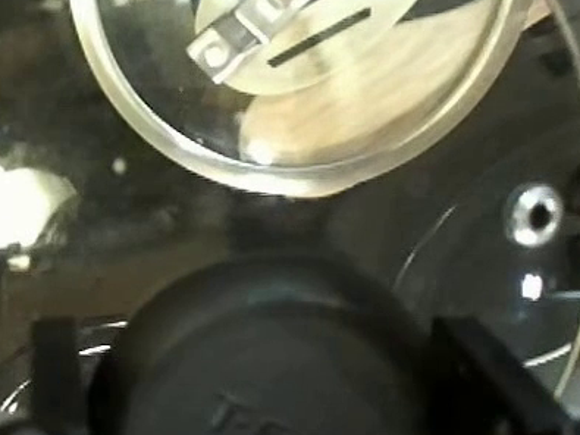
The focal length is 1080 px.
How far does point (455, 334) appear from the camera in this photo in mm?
165

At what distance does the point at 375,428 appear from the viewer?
161mm

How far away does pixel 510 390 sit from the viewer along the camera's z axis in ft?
0.48

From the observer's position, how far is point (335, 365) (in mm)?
158

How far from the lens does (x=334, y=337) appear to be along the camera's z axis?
0.519ft

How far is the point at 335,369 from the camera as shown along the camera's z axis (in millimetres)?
159

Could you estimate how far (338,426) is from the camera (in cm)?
15.9

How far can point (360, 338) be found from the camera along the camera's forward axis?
16.0 cm
